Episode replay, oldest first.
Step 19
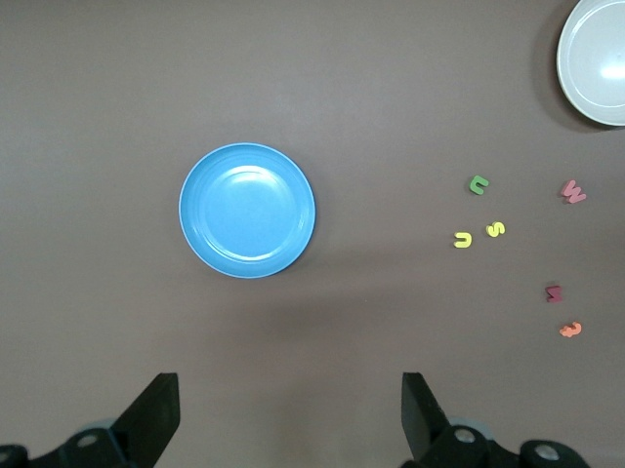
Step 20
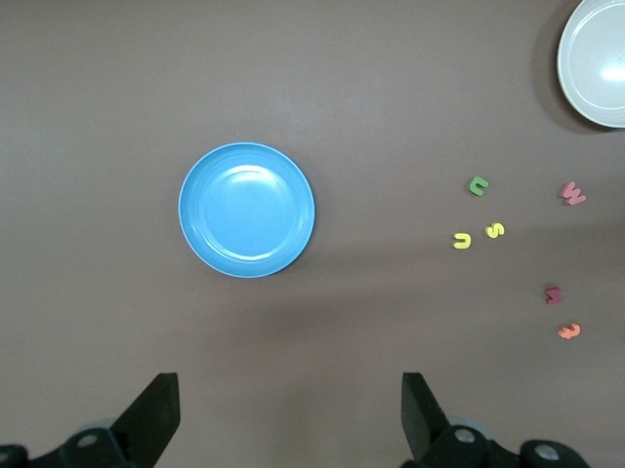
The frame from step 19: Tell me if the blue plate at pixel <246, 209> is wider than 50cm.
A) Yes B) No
B)
